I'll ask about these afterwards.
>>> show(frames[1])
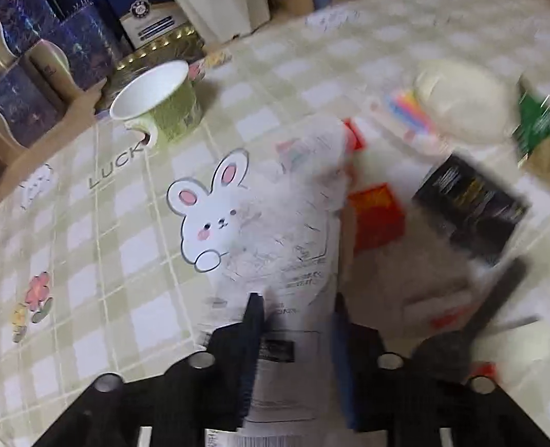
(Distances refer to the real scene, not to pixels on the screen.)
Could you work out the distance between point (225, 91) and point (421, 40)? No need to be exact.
around 0.23 metres
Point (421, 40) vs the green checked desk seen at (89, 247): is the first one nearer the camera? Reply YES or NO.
NO
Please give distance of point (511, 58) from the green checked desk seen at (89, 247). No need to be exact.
around 0.47 metres
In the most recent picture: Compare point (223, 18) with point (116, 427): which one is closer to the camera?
point (116, 427)
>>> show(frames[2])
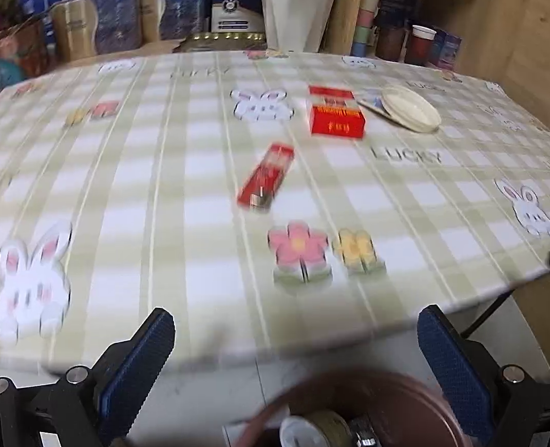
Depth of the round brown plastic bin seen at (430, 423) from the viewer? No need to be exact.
around 0.28 metres
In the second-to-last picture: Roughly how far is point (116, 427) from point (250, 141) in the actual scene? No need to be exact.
around 0.23 metres
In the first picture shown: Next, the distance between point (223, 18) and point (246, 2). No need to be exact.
around 0.04 metres
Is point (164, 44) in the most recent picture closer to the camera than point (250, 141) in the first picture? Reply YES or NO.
NO
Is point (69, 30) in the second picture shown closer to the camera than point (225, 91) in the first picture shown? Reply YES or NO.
NO
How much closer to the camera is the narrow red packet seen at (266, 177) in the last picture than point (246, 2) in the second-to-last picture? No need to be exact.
0.14 metres
